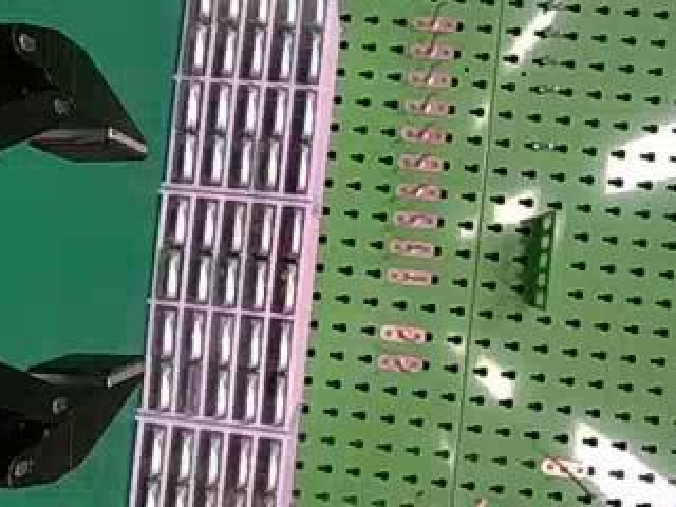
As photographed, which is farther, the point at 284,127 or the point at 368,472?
the point at 368,472

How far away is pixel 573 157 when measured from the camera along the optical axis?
780mm

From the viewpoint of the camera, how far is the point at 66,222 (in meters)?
0.461

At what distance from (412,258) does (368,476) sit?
38.5cm

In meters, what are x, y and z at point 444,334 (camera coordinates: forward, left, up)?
(0.783, -0.183, -0.140)

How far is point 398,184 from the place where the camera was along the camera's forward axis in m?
0.796

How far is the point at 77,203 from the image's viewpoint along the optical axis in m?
0.476

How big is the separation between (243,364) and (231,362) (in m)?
0.018

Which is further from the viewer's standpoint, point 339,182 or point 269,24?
point 339,182

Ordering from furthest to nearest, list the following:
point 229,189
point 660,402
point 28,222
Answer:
point 660,402
point 229,189
point 28,222

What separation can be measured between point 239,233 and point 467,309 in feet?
1.332

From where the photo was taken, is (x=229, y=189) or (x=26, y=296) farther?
(x=229, y=189)

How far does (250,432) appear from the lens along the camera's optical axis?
0.640 m

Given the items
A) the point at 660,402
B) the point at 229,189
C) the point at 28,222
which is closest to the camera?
the point at 28,222

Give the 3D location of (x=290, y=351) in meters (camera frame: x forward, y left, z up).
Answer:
(0.641, 0.067, -0.138)

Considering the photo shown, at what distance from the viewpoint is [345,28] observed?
0.811 m

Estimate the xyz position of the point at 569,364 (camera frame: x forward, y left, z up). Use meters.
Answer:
(0.768, -0.393, -0.189)

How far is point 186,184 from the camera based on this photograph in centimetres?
65.8

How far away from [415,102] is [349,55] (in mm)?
143

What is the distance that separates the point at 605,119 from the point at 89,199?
2.632 ft

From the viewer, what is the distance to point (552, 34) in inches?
31.08

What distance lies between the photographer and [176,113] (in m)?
0.661

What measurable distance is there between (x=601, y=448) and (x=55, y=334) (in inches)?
32.65
